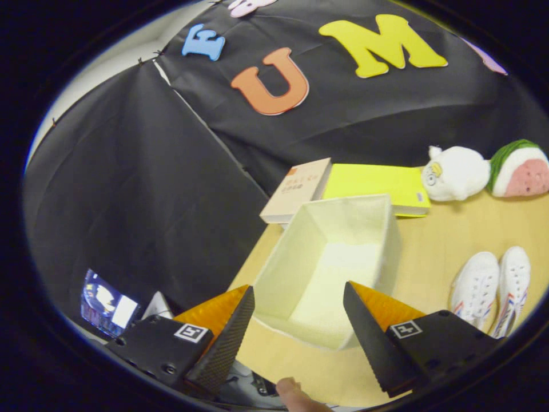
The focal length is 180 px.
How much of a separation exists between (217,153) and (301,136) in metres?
0.416

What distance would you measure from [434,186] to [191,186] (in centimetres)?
89.4

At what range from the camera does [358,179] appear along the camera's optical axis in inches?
18.66

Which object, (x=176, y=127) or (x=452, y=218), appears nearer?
(x=452, y=218)

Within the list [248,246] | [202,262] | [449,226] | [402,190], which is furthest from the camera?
[248,246]

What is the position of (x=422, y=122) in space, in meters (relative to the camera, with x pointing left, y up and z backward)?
(-0.476, 0.333, -0.395)

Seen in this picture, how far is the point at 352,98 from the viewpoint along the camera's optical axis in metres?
0.476

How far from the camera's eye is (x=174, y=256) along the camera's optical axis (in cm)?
72.9

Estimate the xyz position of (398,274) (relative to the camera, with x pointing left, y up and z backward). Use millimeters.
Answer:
(-246, -161, -285)

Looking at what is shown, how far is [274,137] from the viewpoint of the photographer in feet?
2.398

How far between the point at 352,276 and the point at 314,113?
0.616 meters

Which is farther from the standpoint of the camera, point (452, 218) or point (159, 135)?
point (159, 135)

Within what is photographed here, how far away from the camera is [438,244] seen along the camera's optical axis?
0.273m

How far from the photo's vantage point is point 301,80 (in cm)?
49.7

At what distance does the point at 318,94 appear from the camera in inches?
20.35

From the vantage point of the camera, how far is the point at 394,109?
42.5 centimetres

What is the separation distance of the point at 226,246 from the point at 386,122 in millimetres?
926

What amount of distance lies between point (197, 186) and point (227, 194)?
0.157 meters

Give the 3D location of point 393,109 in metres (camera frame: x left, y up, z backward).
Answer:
(-0.375, 0.376, -0.426)

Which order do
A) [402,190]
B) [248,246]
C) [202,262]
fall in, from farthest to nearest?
[248,246] > [202,262] > [402,190]

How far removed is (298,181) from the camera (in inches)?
23.99

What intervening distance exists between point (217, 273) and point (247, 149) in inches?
28.26

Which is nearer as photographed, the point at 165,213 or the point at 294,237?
the point at 294,237
